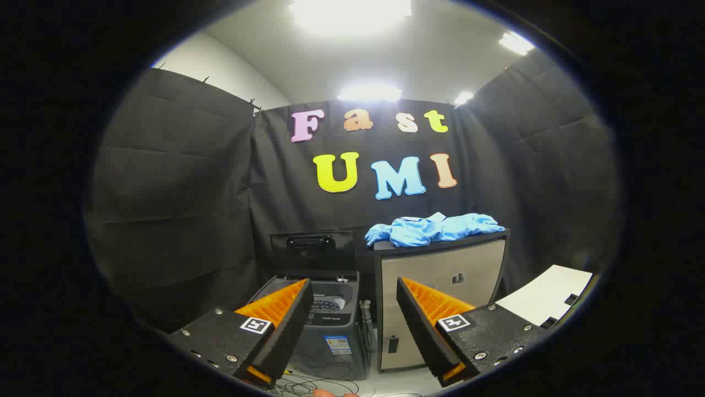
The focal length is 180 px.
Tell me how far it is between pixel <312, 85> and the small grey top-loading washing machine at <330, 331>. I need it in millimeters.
2957 millimeters
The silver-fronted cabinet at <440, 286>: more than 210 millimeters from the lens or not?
Yes
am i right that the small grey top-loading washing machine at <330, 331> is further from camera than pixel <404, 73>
No
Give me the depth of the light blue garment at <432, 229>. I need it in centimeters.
42.5 centimeters
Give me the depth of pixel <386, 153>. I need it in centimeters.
125.1 centimeters
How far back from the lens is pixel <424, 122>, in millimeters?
1273 millimeters
